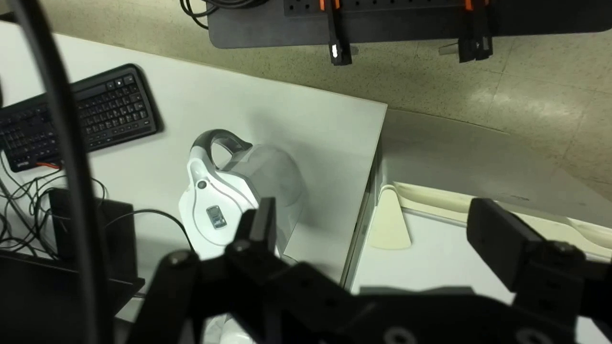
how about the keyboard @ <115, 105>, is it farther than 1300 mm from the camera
No.
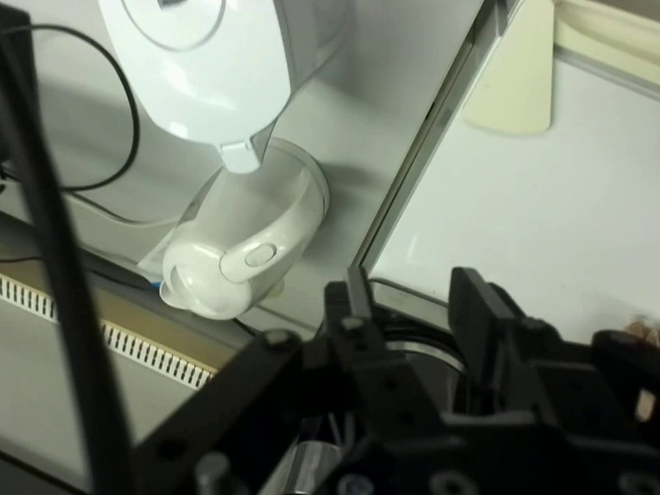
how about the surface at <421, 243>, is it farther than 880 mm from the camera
No.
